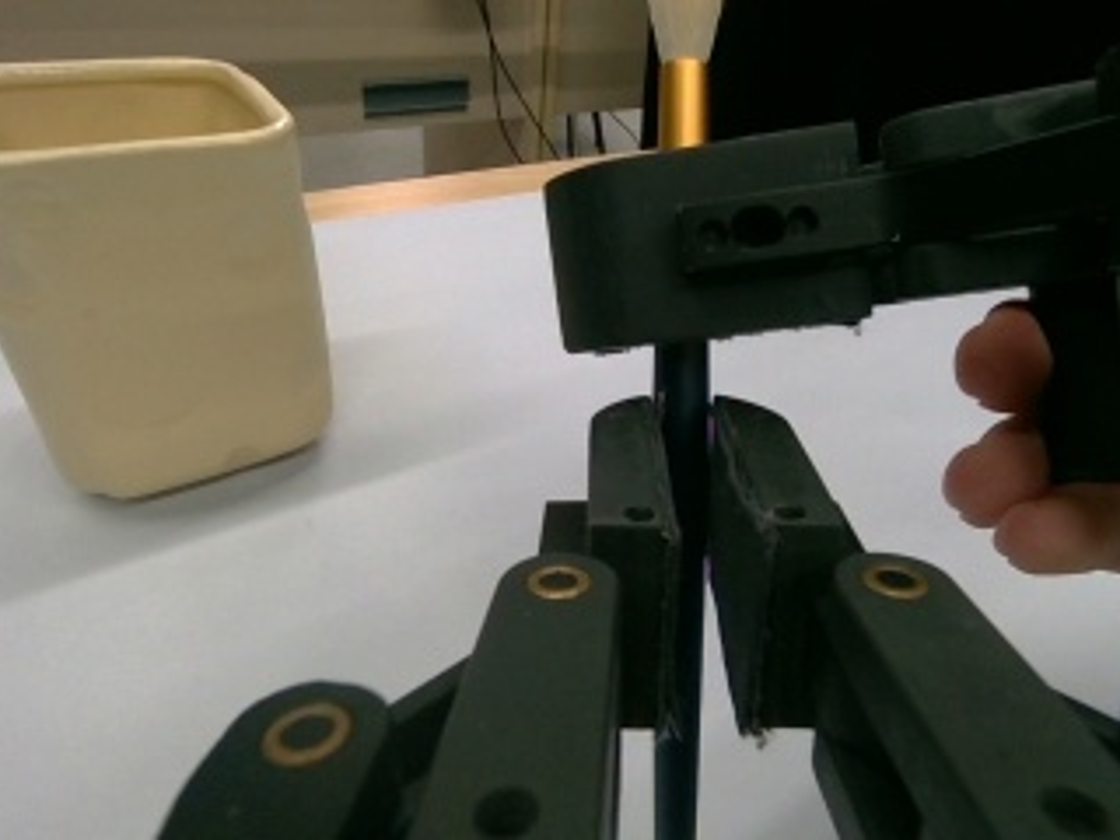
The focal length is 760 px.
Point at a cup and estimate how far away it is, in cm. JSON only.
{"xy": [113, 166], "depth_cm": 17.5}
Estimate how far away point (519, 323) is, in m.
0.345
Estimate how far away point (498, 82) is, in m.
1.497
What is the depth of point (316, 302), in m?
0.232
